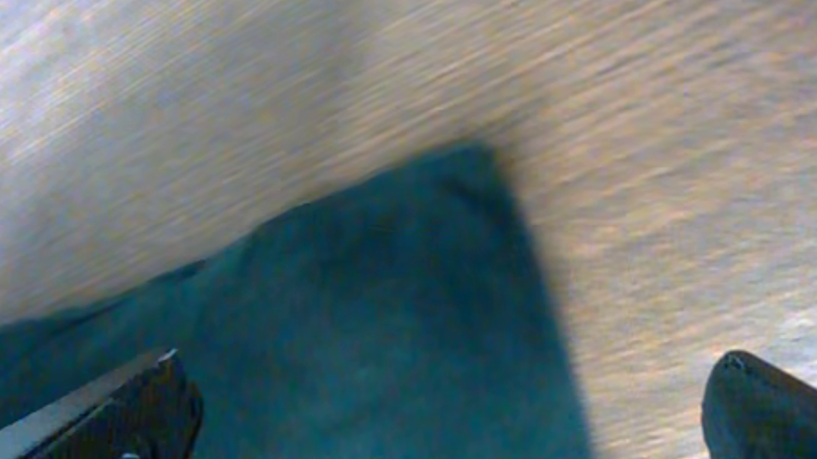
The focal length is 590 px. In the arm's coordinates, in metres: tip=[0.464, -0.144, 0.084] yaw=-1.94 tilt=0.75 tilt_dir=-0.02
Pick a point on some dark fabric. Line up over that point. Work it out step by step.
Dark fabric: pixel (359, 330)
Going straight down, the gripper lands at: (537, 392)
Gap right in the image ≈ -0.058 m
Gap up in the image ≈ 0.018 m
Image right, in the arm's axes = (cos(yaw), sin(yaw)) = (cos(-1.94), sin(-1.94)) = (-0.361, -0.933)
Image up, in the arm's axes = (-sin(yaw), cos(yaw)) = (0.933, -0.361)
Move = gap right * image right + gap up * image up = -0.058 * (-0.361, -0.933) + 0.018 * (0.933, -0.361) = (0.038, 0.048) m
New position = tip + move = (0.464, -0.144) + (0.038, 0.048) = (0.502, -0.096) m
Length of the move = sqrt(0.038^2 + 0.048^2) = 0.061 m
Lined up already (within 0.02 m)? 0.061 >= 0.02, so no
